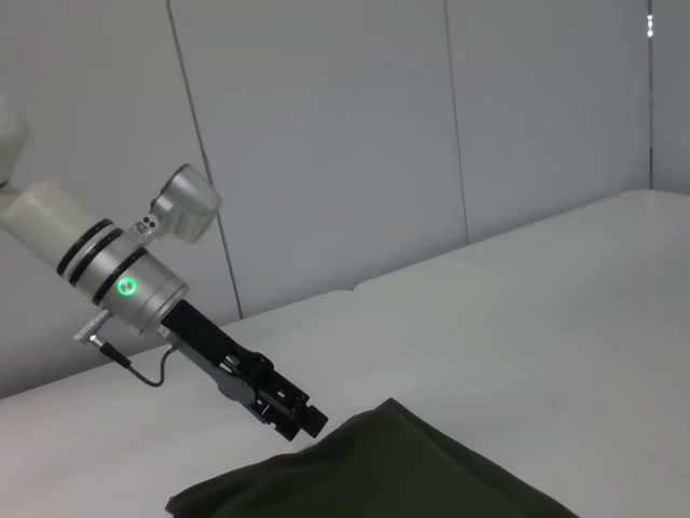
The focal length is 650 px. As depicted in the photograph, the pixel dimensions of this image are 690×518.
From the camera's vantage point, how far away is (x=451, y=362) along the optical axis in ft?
2.211

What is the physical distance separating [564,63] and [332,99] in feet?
1.281

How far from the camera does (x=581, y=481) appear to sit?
1.561ft

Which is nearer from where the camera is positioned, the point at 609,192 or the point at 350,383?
the point at 350,383

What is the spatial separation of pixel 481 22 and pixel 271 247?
43.8 centimetres

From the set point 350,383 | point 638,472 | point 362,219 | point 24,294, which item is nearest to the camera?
point 638,472

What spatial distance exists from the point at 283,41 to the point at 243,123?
0.113 m

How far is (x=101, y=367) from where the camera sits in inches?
31.59

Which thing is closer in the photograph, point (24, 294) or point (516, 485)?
point (516, 485)

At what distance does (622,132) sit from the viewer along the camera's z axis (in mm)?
1101

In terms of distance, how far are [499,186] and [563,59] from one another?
0.213 metres

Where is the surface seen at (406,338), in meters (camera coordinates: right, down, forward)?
(0.064, 0.087, 0.742)

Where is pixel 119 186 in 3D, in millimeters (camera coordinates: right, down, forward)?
(-276, -90, 783)

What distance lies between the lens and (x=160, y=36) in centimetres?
76.1

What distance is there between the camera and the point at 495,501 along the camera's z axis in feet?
1.535

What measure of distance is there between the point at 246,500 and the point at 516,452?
0.702 feet

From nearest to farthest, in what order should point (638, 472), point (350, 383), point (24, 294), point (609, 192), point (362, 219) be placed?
1. point (638, 472)
2. point (350, 383)
3. point (24, 294)
4. point (362, 219)
5. point (609, 192)

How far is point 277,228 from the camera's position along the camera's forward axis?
0.883 meters

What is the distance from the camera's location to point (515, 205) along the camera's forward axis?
105.0cm

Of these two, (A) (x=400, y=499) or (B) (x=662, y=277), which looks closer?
(A) (x=400, y=499)

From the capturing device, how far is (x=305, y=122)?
86.2 cm

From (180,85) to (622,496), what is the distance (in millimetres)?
632

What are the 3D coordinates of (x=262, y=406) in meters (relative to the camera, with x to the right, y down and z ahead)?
(-0.063, 0.104, 0.470)
